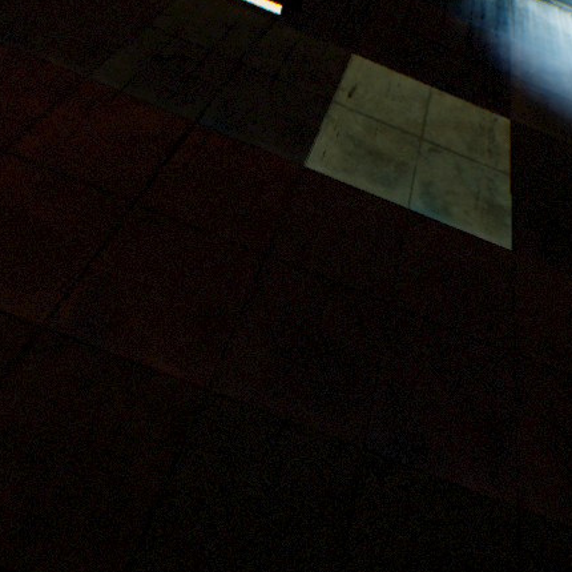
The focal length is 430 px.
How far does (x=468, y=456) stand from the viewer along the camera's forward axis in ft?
13.7

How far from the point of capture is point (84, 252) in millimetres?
4290

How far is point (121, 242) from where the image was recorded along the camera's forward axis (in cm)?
441

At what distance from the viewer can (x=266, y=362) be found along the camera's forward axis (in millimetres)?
4171

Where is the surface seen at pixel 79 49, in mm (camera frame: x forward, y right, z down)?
(5531, -2771, -3184)

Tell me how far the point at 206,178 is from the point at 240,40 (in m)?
2.97

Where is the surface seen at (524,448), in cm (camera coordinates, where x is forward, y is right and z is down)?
(431, 237, 158)

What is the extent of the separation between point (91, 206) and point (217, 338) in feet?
6.40

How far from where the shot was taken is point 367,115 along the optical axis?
619 cm

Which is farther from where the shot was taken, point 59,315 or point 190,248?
point 190,248

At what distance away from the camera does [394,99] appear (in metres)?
6.53

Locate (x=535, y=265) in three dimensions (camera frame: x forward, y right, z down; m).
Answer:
(5.48, 3.33, -0.29)

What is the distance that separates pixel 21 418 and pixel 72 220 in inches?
73.8

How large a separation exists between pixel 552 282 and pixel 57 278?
5.75 m

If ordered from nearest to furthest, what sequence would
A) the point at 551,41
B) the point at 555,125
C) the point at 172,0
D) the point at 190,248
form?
the point at 190,248 → the point at 172,0 → the point at 555,125 → the point at 551,41

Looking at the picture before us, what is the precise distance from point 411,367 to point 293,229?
1982 millimetres

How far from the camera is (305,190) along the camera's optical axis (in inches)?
206

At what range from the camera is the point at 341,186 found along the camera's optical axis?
17.7 ft

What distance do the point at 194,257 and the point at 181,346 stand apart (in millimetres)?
951

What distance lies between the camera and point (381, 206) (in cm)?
538

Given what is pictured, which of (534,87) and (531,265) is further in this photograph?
(534,87)

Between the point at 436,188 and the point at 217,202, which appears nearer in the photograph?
the point at 217,202

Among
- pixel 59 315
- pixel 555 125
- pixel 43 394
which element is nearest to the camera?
pixel 43 394
